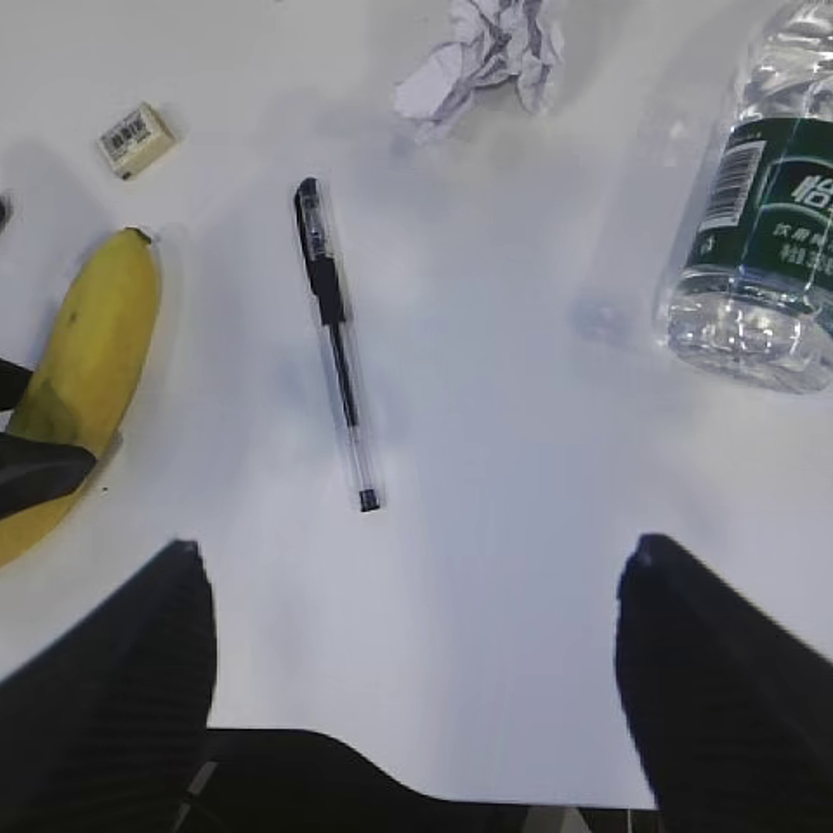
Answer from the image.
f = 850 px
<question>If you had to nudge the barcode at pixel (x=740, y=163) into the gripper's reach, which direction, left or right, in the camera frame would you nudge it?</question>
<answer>Left.</answer>
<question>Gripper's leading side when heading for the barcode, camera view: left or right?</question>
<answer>Right.</answer>
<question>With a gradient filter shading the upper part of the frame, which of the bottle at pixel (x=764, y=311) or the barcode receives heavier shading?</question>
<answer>The barcode.</answer>
